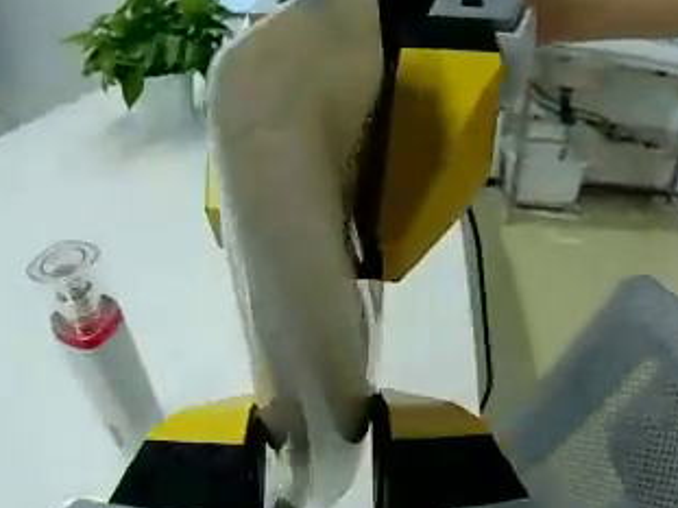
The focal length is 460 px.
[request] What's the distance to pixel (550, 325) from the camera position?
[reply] 1.453 metres
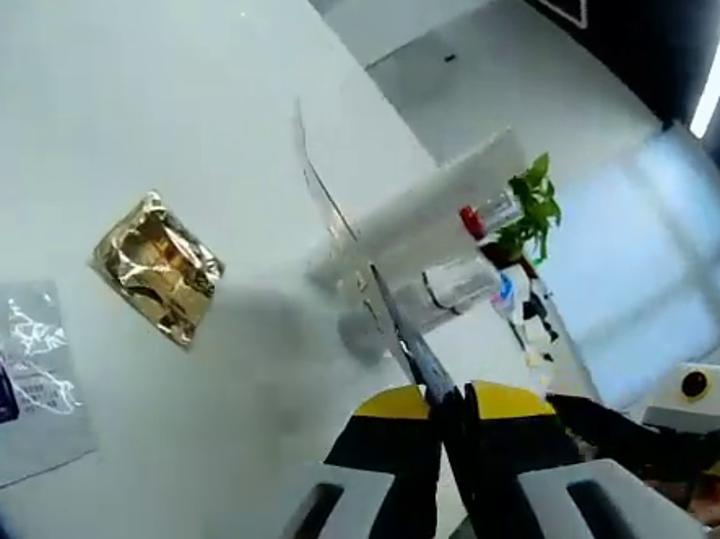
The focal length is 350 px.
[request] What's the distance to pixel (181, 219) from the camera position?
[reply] 0.179 metres
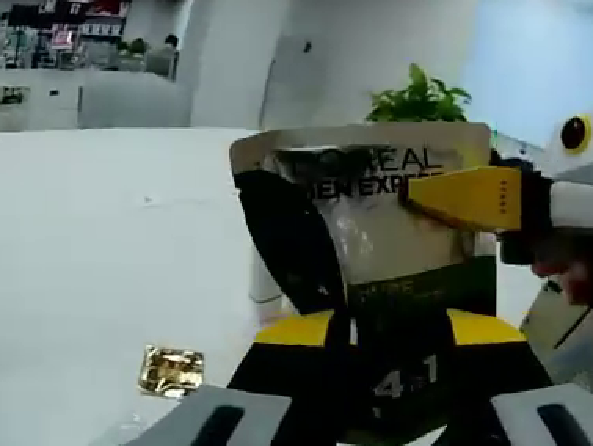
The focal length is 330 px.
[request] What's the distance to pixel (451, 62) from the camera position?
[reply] 2.065 metres
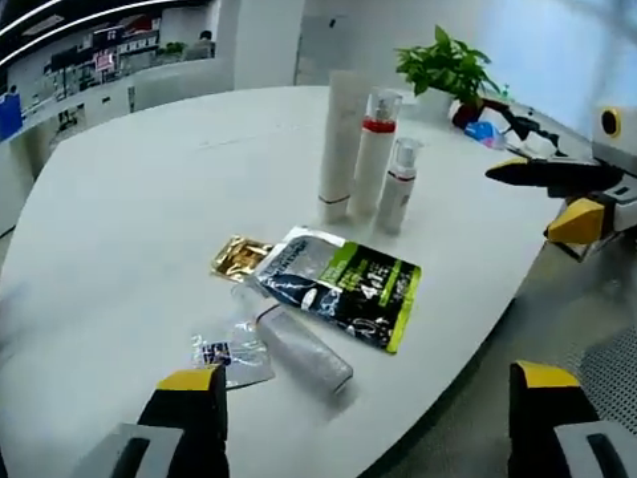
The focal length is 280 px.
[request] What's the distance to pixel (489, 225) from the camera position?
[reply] 0.397 metres
